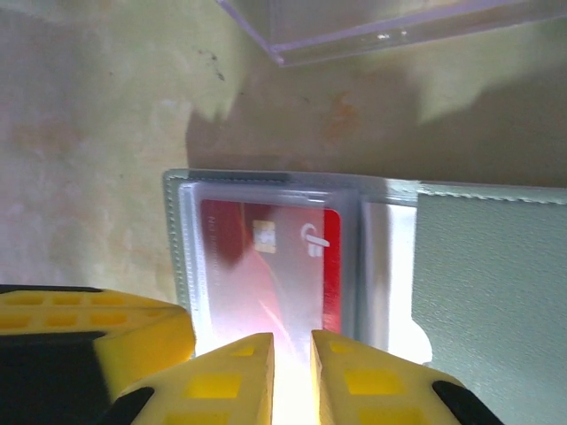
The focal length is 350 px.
Operator: Is the separation between the spot at pixel (276, 47) and the camera under 4.7 cm?
Robot: no
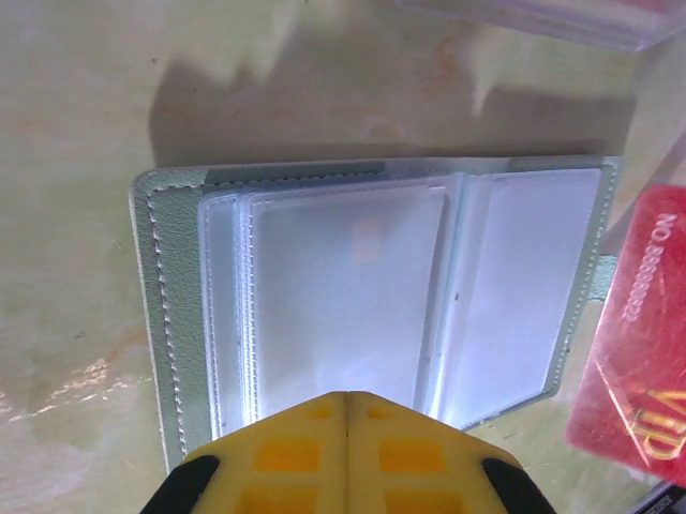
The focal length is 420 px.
Operator: Is the separation between the spot at pixel (289, 121) and the camera under 5 cm?
Robot: no
